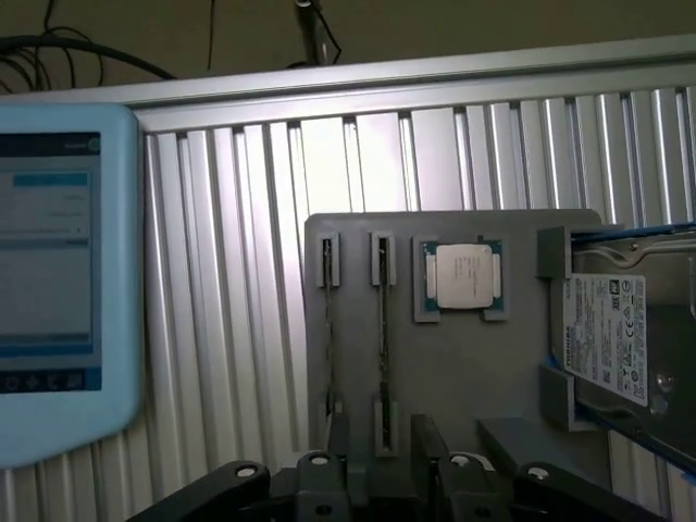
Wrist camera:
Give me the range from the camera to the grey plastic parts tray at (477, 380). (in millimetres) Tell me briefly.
296mm.
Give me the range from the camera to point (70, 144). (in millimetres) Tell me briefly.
274mm.
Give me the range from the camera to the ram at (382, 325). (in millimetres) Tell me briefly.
290mm.
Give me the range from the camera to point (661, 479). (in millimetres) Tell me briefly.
306mm.
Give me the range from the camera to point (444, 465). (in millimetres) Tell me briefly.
97mm.
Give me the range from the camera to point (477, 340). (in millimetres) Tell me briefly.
296mm.
